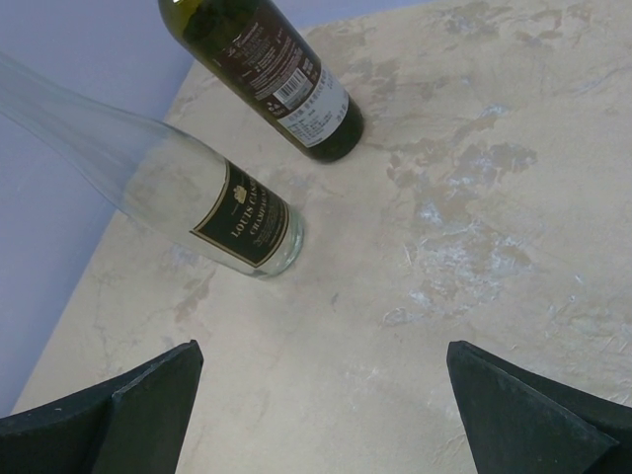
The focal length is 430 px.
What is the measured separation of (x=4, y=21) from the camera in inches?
22.89

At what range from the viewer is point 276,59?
0.336 meters

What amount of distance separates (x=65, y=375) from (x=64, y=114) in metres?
0.446

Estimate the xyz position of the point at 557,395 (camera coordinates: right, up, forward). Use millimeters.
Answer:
(50, -33, 85)

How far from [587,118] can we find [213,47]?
10.93 inches

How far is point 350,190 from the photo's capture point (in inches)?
16.20

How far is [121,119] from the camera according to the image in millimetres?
298

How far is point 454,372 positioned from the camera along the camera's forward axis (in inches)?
5.34

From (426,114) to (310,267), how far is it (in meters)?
0.178

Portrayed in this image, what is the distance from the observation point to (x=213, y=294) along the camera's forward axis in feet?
1.535

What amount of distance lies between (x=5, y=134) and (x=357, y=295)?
0.556m

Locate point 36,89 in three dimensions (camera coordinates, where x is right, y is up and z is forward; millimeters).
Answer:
(-169, 89, 264)

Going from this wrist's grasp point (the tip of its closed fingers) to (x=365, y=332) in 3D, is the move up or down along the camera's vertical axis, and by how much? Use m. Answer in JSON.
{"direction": "down", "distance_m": 0.038}

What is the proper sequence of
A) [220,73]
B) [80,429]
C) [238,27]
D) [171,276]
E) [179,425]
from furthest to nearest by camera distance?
[171,276]
[220,73]
[238,27]
[179,425]
[80,429]

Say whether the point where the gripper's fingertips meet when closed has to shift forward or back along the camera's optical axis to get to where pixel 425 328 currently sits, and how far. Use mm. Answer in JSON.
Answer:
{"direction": "forward", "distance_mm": 167}

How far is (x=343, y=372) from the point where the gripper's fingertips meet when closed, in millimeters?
206

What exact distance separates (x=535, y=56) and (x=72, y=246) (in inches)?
26.53

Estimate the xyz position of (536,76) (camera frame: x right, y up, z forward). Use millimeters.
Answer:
(179, 130, 340)

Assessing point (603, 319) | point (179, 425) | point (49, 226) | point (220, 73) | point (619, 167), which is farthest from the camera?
point (49, 226)

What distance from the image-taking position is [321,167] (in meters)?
0.447

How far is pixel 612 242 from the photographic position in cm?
26.1

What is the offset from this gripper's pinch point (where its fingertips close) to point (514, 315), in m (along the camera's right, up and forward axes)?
(0.130, -0.014, 0.133)

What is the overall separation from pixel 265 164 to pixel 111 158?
0.748 feet

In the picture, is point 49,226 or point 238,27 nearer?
point 238,27

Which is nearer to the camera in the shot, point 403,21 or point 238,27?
point 238,27

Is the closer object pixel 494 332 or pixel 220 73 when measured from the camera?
pixel 494 332

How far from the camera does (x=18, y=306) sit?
641 millimetres
